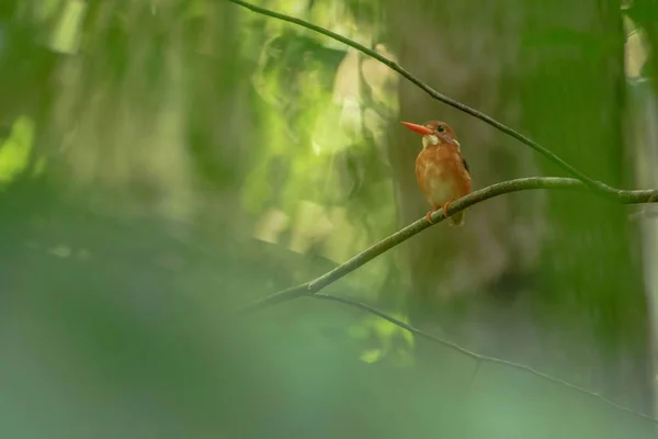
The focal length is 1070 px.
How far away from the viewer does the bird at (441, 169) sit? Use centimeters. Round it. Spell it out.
One hundred seven centimetres
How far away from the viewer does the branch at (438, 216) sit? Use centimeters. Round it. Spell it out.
One hundred four centimetres
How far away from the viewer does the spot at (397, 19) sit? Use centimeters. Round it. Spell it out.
One hundred eight centimetres
